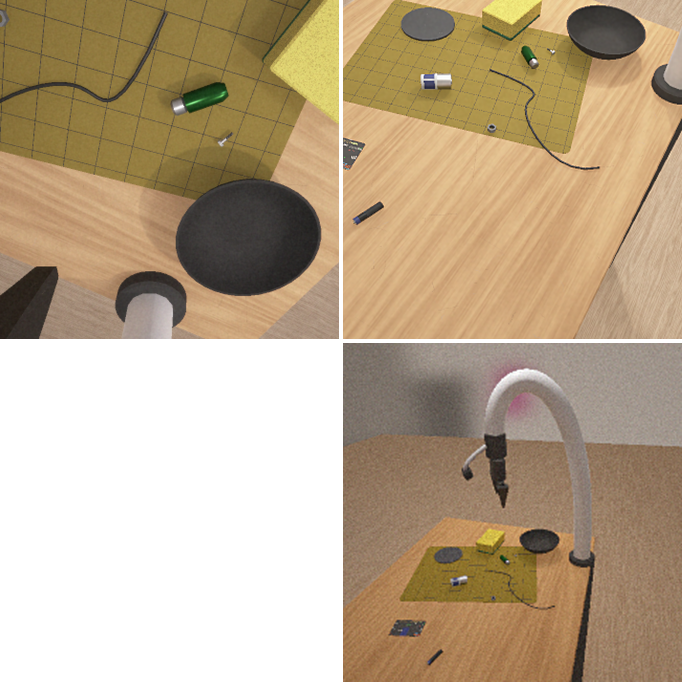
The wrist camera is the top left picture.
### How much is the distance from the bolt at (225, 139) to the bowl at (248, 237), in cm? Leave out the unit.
12.6

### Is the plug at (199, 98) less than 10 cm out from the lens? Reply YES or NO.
NO

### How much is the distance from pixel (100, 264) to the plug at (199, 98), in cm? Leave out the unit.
24.3

